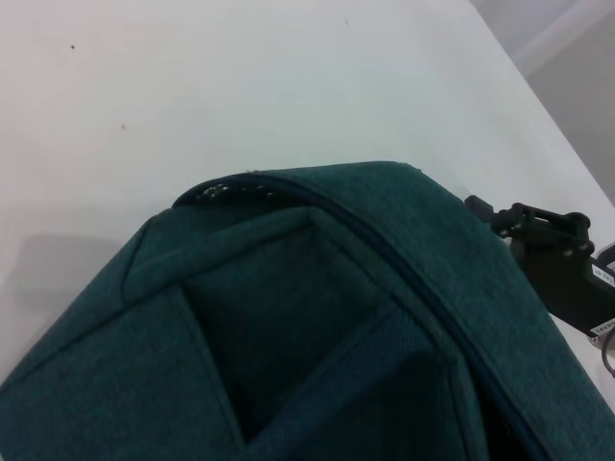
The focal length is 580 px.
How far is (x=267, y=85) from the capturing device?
462 mm

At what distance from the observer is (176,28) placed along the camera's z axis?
427 millimetres

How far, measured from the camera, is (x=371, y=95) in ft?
1.816

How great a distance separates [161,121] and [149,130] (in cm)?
1.3

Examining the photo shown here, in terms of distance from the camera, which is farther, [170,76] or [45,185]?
[170,76]

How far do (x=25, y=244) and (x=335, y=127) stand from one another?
280 mm

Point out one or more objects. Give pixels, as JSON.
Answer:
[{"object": "bag", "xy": [317, 327]}]

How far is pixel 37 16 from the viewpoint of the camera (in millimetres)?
356

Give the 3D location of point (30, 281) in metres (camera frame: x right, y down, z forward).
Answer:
(-0.128, 0.023, 0.279)

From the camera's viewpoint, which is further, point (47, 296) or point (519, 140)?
point (519, 140)

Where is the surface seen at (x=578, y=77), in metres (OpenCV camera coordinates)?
(0.651, -0.366, 1.387)

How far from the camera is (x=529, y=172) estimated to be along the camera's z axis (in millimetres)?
688

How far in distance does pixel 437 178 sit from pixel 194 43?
0.257 m

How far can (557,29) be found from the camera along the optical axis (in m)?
1.225

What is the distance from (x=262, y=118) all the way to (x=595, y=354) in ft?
1.320

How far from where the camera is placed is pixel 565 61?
4.567 ft

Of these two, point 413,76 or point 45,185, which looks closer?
point 45,185

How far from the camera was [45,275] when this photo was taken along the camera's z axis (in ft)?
0.937
